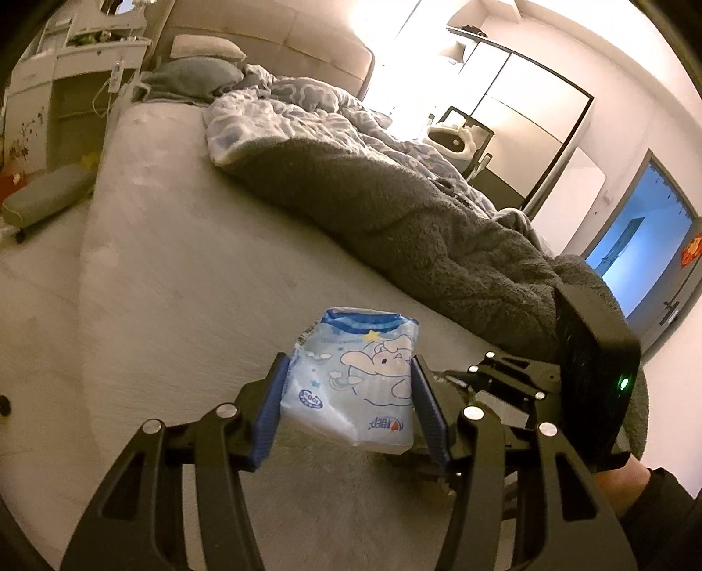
Question: Tell me the distance from the viewpoint to the blue packet at (351, 387).
Options: 6.3in | 4.4in
Answer: 4.4in

Question: Compared with the point at (450, 211), is the point at (390, 112) farther from the camera?
Options: Yes | No
Answer: Yes

Question: Tell me the distance from the camera to the point at (351, 230).
Options: 12.0in | 8.0in
Answer: 12.0in

Question: Let me check the distance from the point at (351, 230) to the blue packet at (351, 387).
Options: 1.9in | 8.8in | 4.1in
Answer: 8.8in

